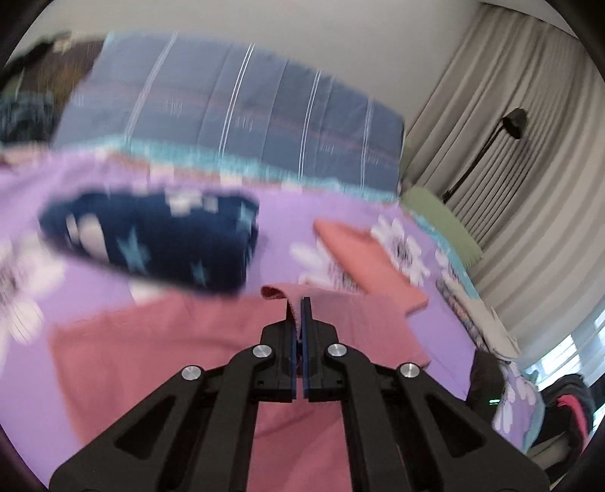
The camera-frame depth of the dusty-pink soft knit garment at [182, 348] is 20.3 cm.
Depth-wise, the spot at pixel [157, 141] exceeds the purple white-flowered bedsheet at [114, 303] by 33.7 cm.
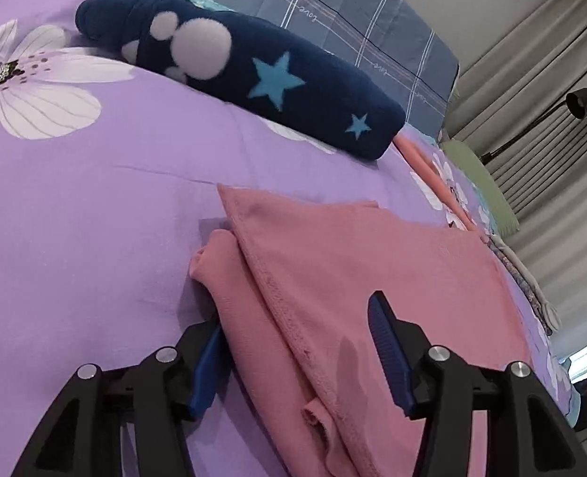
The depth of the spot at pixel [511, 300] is 33.0 cm.
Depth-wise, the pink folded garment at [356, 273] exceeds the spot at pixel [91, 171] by 5.7 cm.
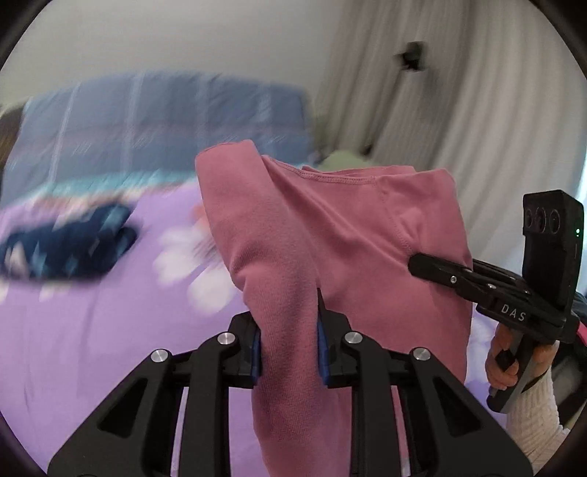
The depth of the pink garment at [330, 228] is 16.6 cm.
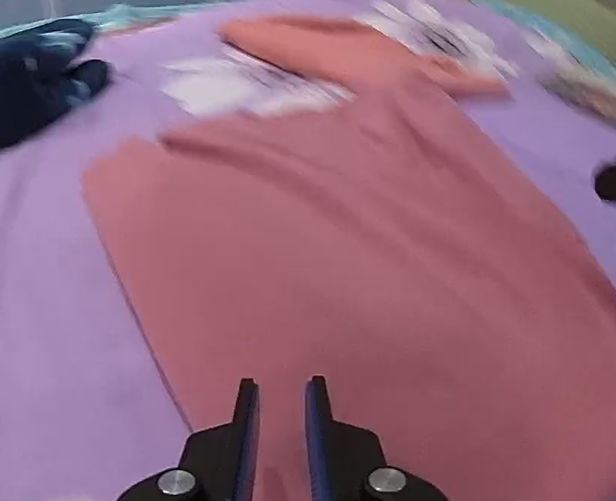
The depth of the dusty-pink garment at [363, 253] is 20.8 cm.
